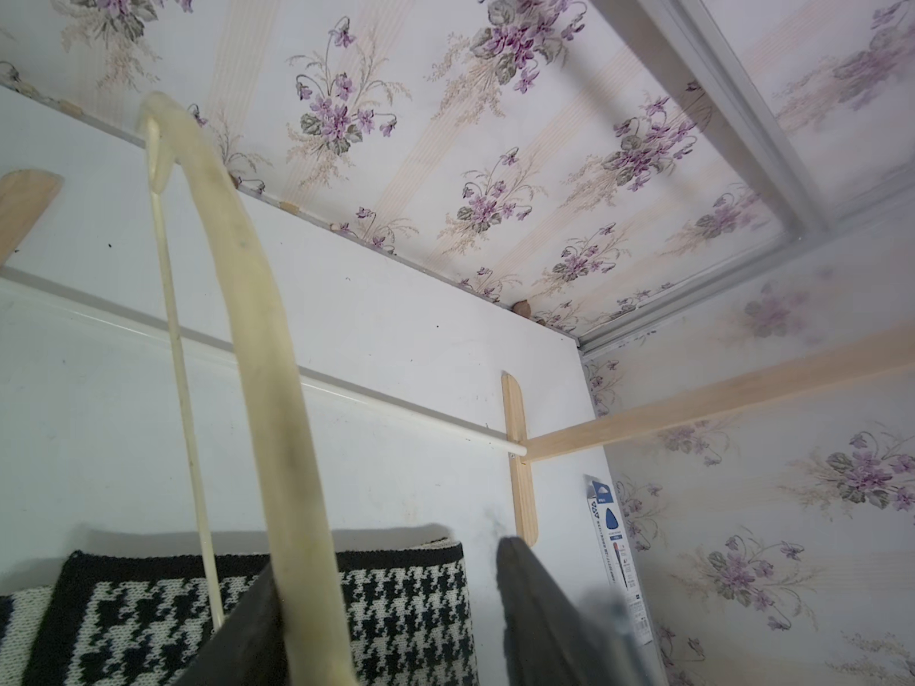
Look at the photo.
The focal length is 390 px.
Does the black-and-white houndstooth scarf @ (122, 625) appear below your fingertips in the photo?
Yes

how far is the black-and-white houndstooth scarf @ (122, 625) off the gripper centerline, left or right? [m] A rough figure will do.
Left 0.18 metres

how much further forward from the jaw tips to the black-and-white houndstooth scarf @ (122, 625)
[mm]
80 millimetres

